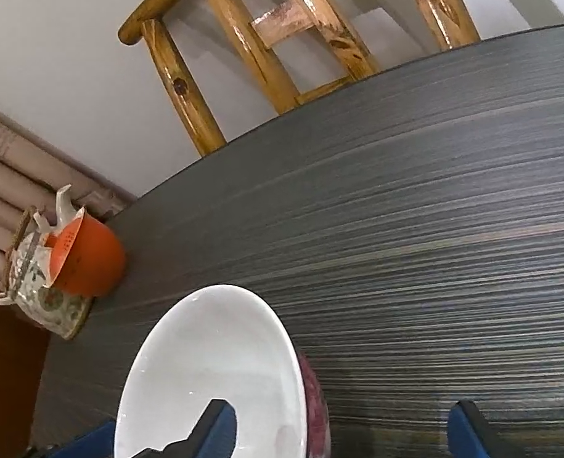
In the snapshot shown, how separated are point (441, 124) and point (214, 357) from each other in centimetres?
15.9

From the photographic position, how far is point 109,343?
1.046ft

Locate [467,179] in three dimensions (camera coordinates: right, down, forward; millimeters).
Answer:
(80, -25, 153)

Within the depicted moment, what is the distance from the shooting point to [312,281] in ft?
0.601

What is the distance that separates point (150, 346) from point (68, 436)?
0.920ft

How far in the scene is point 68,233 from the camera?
1.090 feet

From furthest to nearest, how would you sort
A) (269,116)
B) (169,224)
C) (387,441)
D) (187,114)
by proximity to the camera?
(269,116) > (187,114) > (169,224) > (387,441)

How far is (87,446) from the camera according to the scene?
0.163 meters

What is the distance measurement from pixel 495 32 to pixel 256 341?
425mm

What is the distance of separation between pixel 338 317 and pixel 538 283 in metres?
0.085

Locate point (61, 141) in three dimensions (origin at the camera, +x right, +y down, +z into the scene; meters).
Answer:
(-0.511, -0.226, 0.761)

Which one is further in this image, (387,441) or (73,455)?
(73,455)

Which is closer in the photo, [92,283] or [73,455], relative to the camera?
[73,455]

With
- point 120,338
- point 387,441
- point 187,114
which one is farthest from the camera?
point 187,114

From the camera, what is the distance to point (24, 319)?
31.97 inches

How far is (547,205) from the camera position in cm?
12.2

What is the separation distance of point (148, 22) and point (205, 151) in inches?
7.73

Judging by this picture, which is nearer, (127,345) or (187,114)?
(127,345)

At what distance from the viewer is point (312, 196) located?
0.713 ft

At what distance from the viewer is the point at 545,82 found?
15.1cm

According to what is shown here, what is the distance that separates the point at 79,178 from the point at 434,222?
901 mm

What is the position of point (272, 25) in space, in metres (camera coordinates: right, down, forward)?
(-0.018, -0.222, 0.370)

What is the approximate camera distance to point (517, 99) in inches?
6.18
